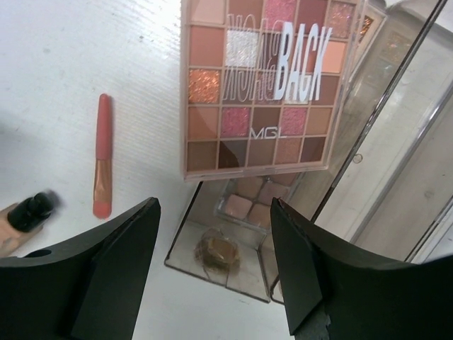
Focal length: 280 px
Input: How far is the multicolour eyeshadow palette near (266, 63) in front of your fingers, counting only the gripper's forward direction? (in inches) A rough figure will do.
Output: Roughly 2 in ahead of the tips.
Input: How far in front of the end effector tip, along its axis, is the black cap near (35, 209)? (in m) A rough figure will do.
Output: 0.03 m more.
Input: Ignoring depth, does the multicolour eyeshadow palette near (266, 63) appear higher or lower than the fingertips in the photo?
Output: The multicolour eyeshadow palette near (266, 63) is higher in the photo.
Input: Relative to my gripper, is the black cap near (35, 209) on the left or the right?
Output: Should be left.
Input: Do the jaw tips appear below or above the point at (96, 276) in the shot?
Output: The jaw tips appear above the point at (96, 276) in the shot.
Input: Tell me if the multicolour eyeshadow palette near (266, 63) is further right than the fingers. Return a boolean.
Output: true
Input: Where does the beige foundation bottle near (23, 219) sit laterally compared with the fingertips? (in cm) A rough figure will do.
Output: Should be 15 cm left.
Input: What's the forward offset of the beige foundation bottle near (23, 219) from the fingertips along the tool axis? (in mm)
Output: That'd be 26 mm.
